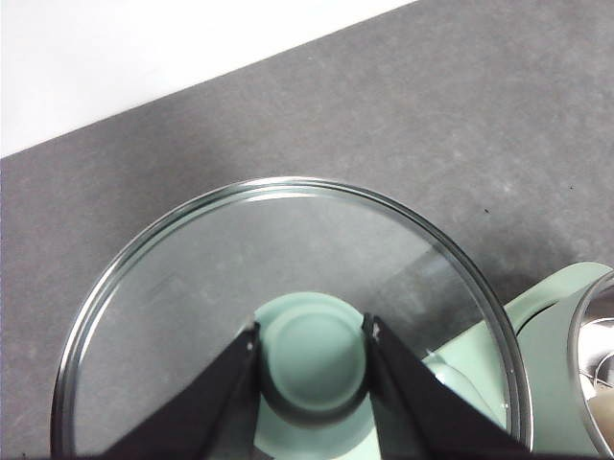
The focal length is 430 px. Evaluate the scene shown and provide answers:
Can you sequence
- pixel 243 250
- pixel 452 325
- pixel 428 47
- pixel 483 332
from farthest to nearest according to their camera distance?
1. pixel 428 47
2. pixel 243 250
3. pixel 452 325
4. pixel 483 332

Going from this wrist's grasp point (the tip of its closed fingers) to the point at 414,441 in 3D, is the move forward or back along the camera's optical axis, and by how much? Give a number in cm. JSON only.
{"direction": "back", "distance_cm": 4.6}

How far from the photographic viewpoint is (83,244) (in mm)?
403

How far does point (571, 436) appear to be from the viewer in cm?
25.2

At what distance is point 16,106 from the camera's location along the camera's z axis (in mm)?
393

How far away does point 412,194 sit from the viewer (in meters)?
0.454

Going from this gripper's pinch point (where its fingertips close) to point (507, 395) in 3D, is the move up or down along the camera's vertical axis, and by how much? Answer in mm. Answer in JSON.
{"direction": "down", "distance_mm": 27}

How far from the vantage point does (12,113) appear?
1.301 ft

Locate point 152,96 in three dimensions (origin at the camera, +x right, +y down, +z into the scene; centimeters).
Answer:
(-17.5, -14.5, 47.3)

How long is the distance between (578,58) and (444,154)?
25.0 cm

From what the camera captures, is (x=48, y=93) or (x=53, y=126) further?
(x=53, y=126)

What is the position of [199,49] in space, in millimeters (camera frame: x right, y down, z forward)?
(-120, -188, 454)

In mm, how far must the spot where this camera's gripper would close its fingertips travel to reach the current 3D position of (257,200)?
70

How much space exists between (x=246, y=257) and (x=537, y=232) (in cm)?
29.4

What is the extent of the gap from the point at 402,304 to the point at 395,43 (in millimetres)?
337

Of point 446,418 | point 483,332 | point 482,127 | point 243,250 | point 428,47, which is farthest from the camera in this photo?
point 428,47

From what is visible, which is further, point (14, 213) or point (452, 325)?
point (14, 213)

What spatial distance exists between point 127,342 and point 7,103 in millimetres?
236

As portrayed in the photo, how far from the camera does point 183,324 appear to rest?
38.0cm

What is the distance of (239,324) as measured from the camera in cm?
39.4

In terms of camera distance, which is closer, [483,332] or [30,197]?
[483,332]

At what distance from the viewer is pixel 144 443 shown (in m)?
0.070

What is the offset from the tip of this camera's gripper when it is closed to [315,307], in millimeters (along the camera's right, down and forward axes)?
(-1, -10, -9)

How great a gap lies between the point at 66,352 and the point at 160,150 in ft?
1.122

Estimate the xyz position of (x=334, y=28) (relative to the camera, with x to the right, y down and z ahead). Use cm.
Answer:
(2.5, -25.1, 54.3)

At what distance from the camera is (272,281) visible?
0.405 m

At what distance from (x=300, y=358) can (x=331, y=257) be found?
0.306 meters
